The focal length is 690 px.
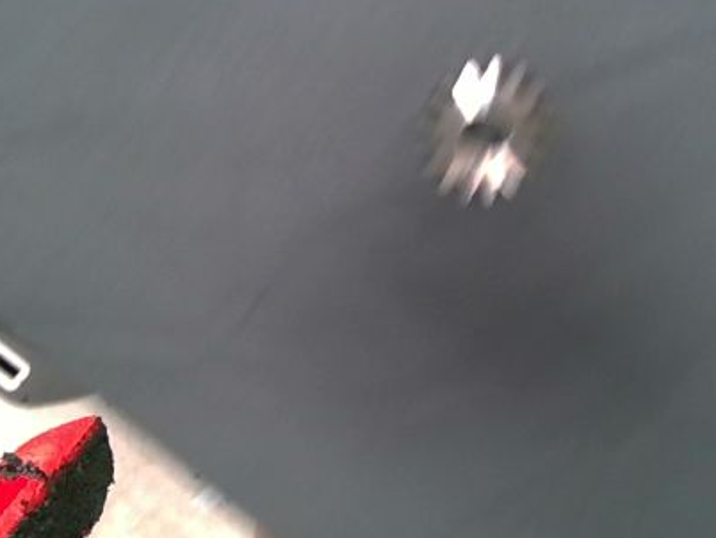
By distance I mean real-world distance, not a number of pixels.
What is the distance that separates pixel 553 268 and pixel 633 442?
0.087 m

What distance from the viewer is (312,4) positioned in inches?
8.83

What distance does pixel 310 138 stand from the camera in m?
0.244

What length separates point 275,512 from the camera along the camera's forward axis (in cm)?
31.6

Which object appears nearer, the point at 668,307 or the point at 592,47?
the point at 592,47

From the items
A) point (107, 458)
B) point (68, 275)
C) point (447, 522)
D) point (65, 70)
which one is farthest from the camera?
point (447, 522)

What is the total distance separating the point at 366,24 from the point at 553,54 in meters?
0.062

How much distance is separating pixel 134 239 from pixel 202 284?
31 mm

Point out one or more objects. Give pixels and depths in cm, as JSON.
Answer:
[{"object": "smaller gear", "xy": [485, 130], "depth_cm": 22.8}]

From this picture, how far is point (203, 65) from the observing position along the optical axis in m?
0.238

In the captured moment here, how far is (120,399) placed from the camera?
0.304 m

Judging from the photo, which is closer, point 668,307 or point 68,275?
point 668,307

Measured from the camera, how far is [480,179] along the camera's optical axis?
238 millimetres

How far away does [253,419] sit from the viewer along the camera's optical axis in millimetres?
298

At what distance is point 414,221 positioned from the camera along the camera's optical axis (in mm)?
253

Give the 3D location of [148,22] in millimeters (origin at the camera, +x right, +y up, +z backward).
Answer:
(-72, 85, -235)

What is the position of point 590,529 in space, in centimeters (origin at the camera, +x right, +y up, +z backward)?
(10.3, -11.6, -29.9)

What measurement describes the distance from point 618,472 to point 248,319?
0.168m
